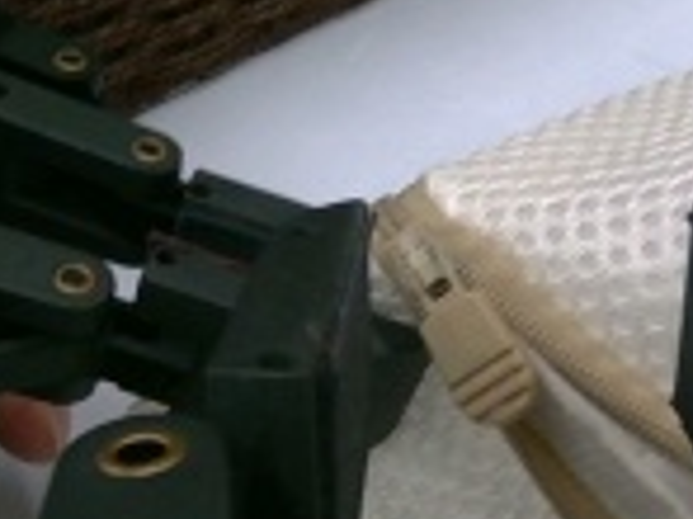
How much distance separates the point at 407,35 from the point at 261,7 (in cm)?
4.3

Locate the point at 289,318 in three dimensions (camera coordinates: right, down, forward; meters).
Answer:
(-0.004, 0.005, 0.081)

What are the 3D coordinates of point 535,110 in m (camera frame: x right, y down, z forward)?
(0.049, -0.038, 0.261)

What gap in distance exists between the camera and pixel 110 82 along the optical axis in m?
0.28

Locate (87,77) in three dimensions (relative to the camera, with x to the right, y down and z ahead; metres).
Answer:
(-0.042, -0.030, 0.171)

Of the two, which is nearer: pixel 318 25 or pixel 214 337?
pixel 214 337

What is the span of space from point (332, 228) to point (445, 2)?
0.22m

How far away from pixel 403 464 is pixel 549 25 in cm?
17.0

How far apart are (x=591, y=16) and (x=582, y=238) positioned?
181mm

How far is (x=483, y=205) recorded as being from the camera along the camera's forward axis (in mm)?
131

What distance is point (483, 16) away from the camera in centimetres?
29.9

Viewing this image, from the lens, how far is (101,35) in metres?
0.28

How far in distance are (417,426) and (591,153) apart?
0.166 feet

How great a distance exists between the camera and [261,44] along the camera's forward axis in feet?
0.99

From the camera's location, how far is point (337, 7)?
30.9 cm

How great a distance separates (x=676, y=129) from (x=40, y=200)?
98 mm

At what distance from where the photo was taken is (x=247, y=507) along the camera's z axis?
7.3 cm

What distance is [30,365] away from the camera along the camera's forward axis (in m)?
0.14

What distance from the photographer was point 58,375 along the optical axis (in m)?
0.14
